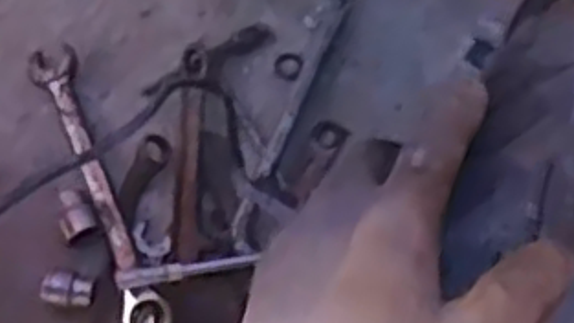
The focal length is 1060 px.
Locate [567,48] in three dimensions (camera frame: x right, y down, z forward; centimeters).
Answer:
(13.4, -5.4, 51.1)

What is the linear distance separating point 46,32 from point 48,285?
0.24 meters

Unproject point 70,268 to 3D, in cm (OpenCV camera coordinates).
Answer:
(-16.5, 8.2, 80.4)

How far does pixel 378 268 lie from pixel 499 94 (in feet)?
0.36

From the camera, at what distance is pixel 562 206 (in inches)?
17.68

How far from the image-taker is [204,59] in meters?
0.86

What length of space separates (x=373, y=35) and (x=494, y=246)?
46.1 centimetres

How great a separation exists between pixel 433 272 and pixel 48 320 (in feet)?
1.47

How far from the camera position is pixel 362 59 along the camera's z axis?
0.88 metres

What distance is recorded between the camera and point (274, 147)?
83.1cm

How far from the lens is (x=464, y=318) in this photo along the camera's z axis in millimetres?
416

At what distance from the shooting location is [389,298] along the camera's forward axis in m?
0.41

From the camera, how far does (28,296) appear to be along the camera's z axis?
80.1cm

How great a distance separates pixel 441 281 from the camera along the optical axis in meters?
0.44

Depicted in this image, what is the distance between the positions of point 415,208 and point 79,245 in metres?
0.43

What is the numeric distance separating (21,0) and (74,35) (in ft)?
0.19

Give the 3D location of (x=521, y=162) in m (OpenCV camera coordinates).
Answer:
(0.101, 0.000, 0.457)

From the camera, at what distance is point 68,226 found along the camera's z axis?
80.4 centimetres
